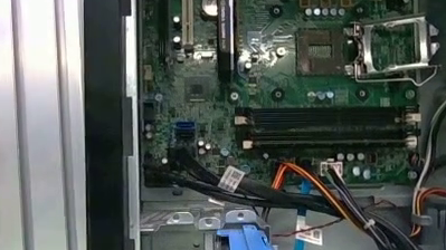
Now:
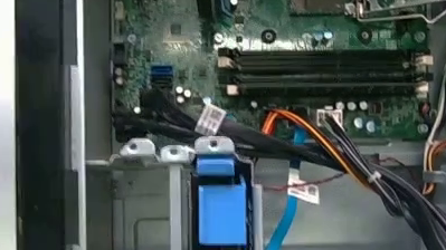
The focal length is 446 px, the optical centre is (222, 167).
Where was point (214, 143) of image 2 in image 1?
[241, 214]
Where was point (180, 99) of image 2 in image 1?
[201, 151]
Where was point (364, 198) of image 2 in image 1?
[361, 237]
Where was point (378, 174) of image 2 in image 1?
[372, 221]
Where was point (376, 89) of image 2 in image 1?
[371, 144]
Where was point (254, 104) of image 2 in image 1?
[266, 155]
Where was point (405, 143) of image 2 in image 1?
[397, 186]
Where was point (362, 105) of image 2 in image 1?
[360, 156]
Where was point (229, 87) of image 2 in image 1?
[245, 142]
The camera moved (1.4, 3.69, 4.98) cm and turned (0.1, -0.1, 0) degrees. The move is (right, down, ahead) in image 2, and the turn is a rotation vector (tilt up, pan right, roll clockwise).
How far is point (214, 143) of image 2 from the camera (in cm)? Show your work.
Match in image 1: (241, 214)
Lens distortion: small
Without the rotation = (241, 214) rotated by (-0.1, 0.1, 0) degrees = (242, 215)
Parallax in y = 215 - 143 = 72 px
Pixels from centre = 215 - 167 = 48 px
Depth = (focal length * move down - pixels from centre * move ahead) / parallax = (446 * 3.69 - 48 * 4.98) / 72 = (1645.74 - 239.04) / 72 = 1406.7 / 72 = 19.5 cm
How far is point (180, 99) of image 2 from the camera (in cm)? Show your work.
Match in image 1: (201, 151)
Lens distortion: small
Without the rotation = (201, 151) rotated by (-0.1, 0.1, 0) degrees = (202, 152)
Parallax in y = 152 - 99 = 53 px
Pixels from centre = 152 - 167 = -15 px
Depth = (focal length * move down - pixels from centre * move ahead) / parallax = (446 * 3.69 - (-15) * 4.98) / 53 = (1645.74 - (-74.7)) / 53 = 1720.44 / 53 = 32.5 cm
